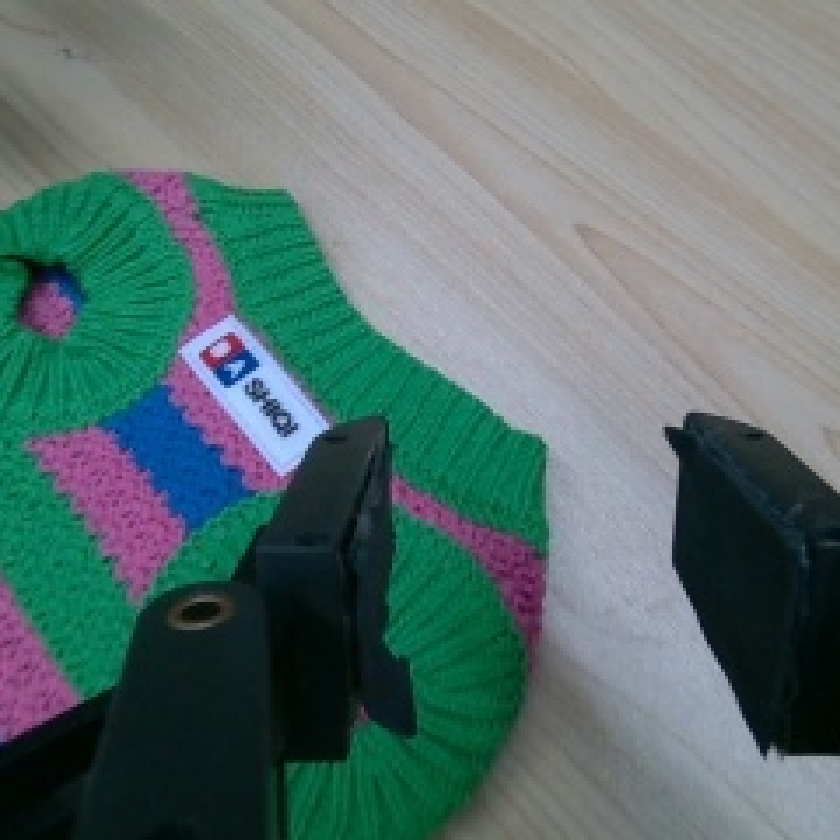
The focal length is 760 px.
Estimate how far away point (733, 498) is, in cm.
8.3
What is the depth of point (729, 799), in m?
0.132
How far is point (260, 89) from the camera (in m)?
0.214
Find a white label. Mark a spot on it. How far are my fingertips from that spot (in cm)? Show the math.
Where the fingertips would meet: pixel (531, 463), depth ≈ 11.2 cm
White label: pixel (257, 393), depth ≈ 15.9 cm
Forward = object depth - fingertip depth = 15.9 - 11.2 = 4.7 cm
Right of the fingertips ≈ -5.3 cm
Down from the fingertips ≈ -1.2 cm
Straight-line distance = √(forward² + right² + down²) = √(4.7² + (-5.3)² + (-1.2)²) = 7.2 cm
